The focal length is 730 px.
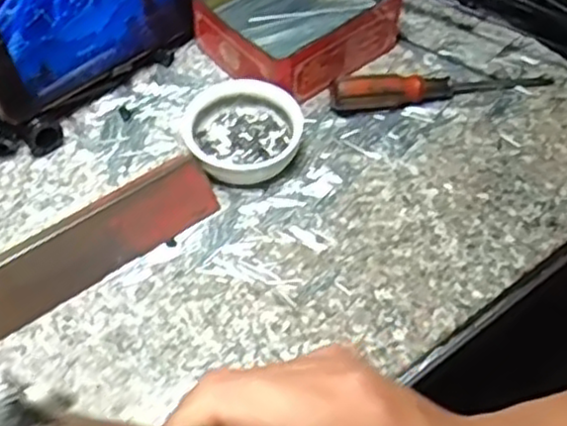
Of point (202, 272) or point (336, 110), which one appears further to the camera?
point (336, 110)

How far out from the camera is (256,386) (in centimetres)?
21.2

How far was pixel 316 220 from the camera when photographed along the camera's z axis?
0.434m

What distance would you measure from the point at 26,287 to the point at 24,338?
0.027m

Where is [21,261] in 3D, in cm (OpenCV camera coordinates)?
(-14.2, 2.6, 38.7)

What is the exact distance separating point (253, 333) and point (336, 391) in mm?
182

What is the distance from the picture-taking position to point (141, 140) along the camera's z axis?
47.0cm

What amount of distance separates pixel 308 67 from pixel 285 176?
0.078 m

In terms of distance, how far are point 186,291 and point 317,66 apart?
177 millimetres

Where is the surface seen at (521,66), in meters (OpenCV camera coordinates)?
(0.168, -0.103, 0.517)

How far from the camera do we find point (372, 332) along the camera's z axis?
1.291ft

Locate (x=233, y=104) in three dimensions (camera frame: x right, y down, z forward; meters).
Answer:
(-0.033, -0.071, 0.470)

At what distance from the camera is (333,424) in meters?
0.208

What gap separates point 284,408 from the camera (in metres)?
0.209

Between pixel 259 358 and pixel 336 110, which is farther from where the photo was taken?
pixel 336 110

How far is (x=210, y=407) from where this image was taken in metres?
0.210

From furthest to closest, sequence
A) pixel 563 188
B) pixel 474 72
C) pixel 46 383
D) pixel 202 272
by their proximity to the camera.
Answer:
1. pixel 474 72
2. pixel 563 188
3. pixel 202 272
4. pixel 46 383

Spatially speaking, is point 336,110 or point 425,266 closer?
point 425,266

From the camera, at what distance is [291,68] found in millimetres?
460

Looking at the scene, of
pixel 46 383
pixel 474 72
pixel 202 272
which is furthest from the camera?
pixel 474 72

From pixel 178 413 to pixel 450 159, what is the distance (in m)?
0.303

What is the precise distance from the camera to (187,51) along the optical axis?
0.522 meters

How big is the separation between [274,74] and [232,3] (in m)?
0.089
